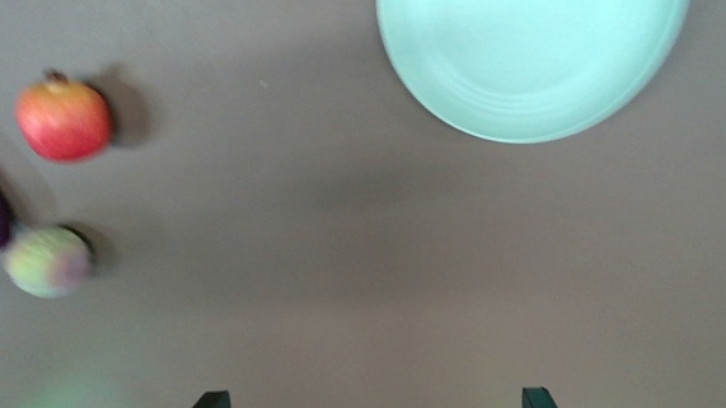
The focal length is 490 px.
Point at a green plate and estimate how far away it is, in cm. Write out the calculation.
Pixel: (534, 14)
Edges: (379, 27), (682, 27)
Size in the image = 682 − 379 = 303 px
True size ≈ 22.5 cm
Depth = focal length × true size ÷ size in the image = 490 × 22.5 ÷ 303 = 36.4 cm
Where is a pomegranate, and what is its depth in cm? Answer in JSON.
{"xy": [64, 121], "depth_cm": 44.9}
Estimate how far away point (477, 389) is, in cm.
57.0
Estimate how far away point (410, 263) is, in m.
0.510
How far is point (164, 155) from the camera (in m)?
0.509
